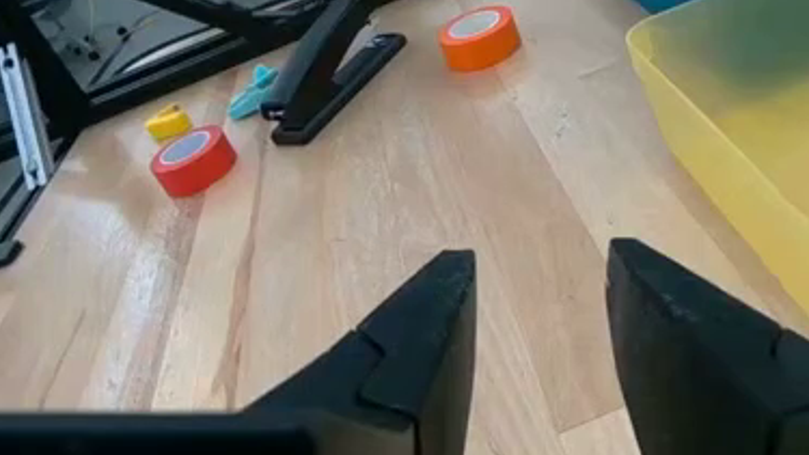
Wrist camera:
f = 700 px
1. If the robot collected items in top-down order as shown in the photo, which of the orange tape roll at (480,37) or the red tape roll at (197,156) would be collected earlier?
the orange tape roll
2. Working rightmost-first in the camera view, which should be grasped before the other, the orange tape roll at (480,37) or the red tape roll at (197,156)?
the orange tape roll
3. If I tell someone standing where the camera is to look left of the orange tape roll at (480,37) to find the red tape roll at (197,156), is that correct advice?
yes
